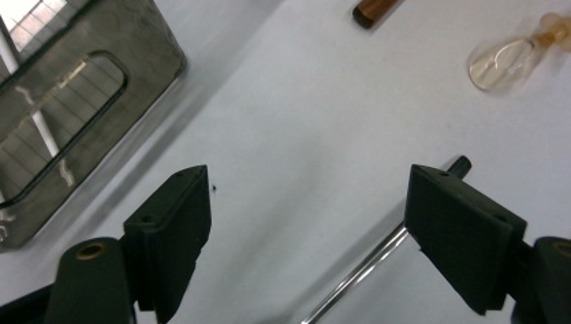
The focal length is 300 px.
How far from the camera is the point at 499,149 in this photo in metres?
0.175

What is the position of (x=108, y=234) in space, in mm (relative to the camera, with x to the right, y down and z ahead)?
(-99, 41, 165)

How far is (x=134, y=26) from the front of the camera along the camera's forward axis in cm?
12.9

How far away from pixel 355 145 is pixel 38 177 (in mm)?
163

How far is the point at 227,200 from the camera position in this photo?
0.169 meters

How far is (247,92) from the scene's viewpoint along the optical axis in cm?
18.2

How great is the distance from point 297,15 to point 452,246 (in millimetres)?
168

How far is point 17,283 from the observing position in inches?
6.29

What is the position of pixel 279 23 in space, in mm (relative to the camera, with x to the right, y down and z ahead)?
(-4, -89, 191)

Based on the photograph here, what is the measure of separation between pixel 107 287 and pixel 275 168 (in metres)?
0.123

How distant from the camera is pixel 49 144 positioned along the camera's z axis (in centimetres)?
17.1

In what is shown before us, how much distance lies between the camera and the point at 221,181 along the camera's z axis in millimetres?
171

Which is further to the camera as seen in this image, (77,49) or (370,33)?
(370,33)

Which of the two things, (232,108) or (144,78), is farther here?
(232,108)

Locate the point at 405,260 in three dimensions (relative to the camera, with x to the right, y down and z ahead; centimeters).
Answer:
(6.6, 5.4, 16.3)

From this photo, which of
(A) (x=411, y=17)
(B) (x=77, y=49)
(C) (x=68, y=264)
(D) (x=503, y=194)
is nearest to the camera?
(C) (x=68, y=264)

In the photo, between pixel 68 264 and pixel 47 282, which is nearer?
pixel 68 264

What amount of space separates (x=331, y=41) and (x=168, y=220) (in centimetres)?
16.0

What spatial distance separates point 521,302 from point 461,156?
128 millimetres

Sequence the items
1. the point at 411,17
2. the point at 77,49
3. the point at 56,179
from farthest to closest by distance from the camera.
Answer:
the point at 411,17 > the point at 56,179 > the point at 77,49

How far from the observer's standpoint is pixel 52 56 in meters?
0.107

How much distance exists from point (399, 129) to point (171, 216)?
0.147 meters

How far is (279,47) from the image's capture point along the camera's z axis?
188 millimetres
